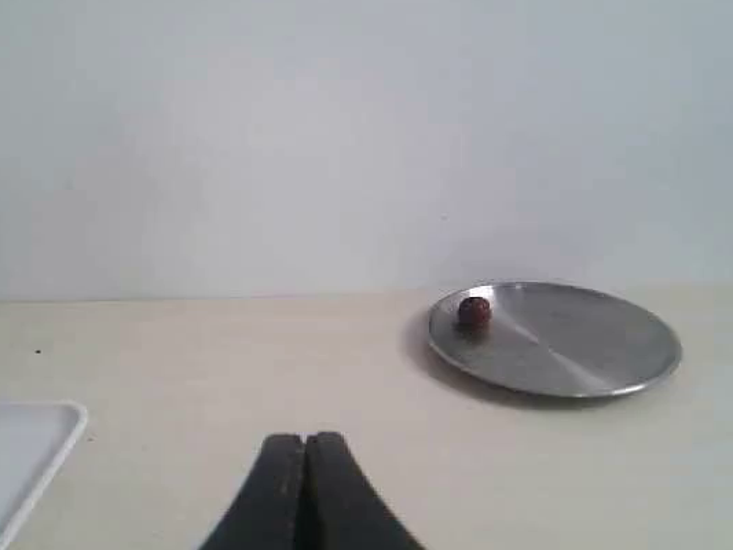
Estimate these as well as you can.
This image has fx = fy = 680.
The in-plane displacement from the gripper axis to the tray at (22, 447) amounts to 7.5 in to the left and 7.8 in down.
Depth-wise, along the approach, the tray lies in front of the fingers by 12.5 in.
